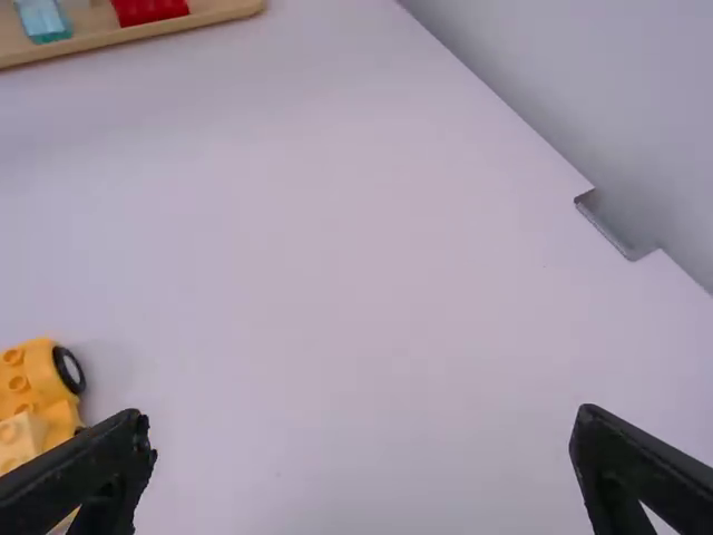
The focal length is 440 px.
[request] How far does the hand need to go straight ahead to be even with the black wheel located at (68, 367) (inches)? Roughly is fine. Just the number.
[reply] 4
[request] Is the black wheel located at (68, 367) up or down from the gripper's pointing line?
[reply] down
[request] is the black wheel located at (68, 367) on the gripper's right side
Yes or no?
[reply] no
